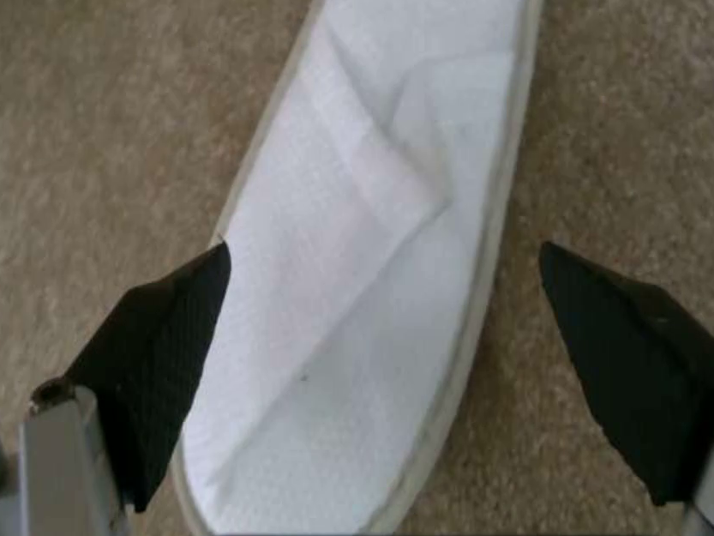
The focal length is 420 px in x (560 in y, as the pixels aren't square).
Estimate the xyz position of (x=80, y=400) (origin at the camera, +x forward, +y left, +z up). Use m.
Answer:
(0.070, 0.048, -0.017)

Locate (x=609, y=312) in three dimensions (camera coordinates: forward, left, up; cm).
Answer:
(9.5, -5.8, -0.8)

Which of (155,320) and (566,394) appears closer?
(155,320)

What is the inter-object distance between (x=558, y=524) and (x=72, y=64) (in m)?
0.266

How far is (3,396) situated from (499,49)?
0.252m

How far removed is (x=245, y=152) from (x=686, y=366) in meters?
0.165

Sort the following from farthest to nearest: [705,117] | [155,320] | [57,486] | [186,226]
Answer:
[186,226]
[705,117]
[155,320]
[57,486]

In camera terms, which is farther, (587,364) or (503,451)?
(503,451)

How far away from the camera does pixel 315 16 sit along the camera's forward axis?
0.176 meters

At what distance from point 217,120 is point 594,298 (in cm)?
16.2

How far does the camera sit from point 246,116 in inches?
7.36

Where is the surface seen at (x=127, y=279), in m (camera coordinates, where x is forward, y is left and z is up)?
(0.194, 0.110, -0.004)

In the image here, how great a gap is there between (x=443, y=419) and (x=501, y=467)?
0.023m

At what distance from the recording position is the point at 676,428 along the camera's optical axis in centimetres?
7.7

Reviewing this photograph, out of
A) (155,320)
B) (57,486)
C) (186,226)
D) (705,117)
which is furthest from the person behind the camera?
(186,226)

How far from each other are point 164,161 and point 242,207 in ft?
0.164

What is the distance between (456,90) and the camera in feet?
0.496

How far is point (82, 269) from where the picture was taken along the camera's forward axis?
200mm

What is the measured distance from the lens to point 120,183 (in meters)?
0.199

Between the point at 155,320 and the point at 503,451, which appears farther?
the point at 503,451

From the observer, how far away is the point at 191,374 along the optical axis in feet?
0.331

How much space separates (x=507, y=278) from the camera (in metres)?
0.150

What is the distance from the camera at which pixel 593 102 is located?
0.148m
